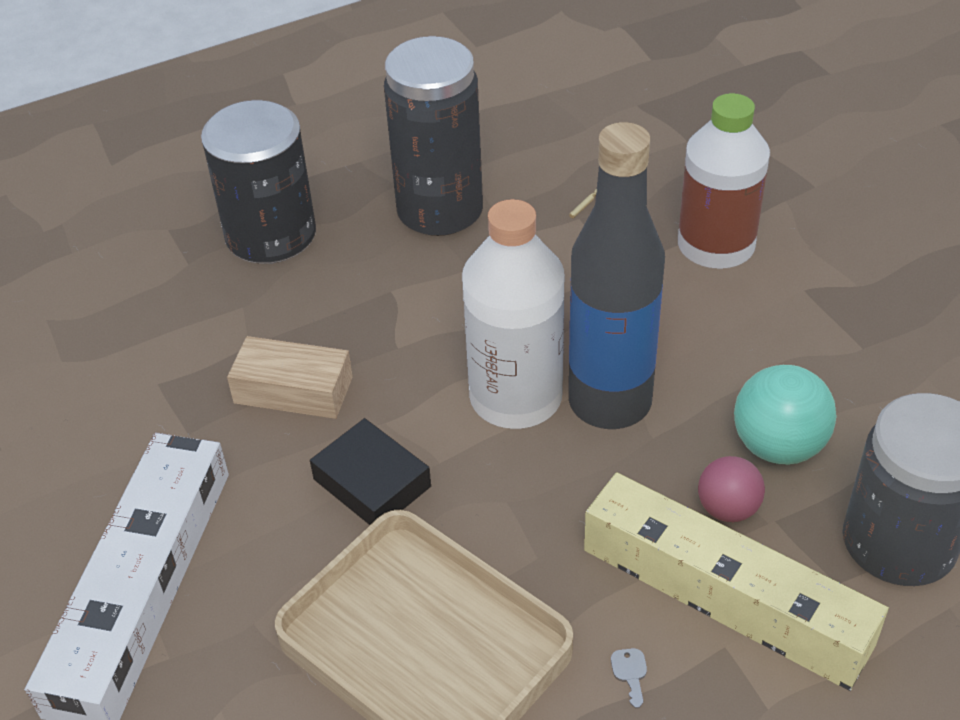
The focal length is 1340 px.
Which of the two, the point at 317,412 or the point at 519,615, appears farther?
the point at 317,412

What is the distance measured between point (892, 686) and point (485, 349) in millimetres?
329

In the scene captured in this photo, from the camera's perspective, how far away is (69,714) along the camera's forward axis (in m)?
0.788

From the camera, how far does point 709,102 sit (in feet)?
3.924

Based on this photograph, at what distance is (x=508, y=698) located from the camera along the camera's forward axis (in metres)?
0.798

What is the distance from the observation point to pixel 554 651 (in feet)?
2.686

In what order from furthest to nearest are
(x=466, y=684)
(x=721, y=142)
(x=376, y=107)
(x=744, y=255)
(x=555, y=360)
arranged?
(x=376, y=107)
(x=744, y=255)
(x=721, y=142)
(x=555, y=360)
(x=466, y=684)

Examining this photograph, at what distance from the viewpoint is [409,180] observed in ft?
3.429

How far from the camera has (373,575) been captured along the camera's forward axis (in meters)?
0.861

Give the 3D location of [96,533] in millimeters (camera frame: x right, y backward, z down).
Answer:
(-255, -895, 116)

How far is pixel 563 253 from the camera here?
1067 mm

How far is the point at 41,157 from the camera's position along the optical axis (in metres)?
1.175

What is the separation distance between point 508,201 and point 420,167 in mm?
193

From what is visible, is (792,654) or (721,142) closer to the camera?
(792,654)

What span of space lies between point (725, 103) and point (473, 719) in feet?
1.559

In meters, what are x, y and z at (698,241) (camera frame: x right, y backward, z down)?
(0.169, -1.037, -0.091)

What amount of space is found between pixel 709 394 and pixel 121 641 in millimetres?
434
